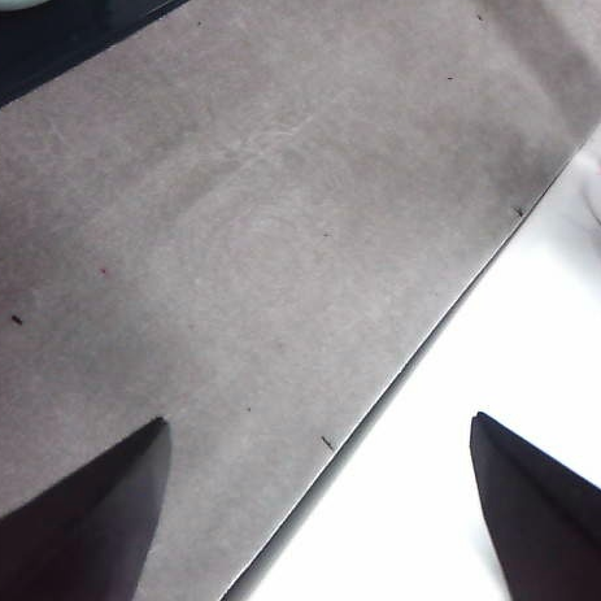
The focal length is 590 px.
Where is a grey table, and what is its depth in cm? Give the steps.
Location: (261, 225)
Endpoints: (63, 74), (413, 352)
Apparent span = √((413 - 63)² + (352 - 74)²) = 447 px
True span ≈ 23.8 cm
Depth = focal length · true span / apparent span = 590 · 23.8 / 447 = 31.4 cm
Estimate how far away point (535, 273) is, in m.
0.404
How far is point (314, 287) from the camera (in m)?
0.326
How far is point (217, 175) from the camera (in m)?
0.321
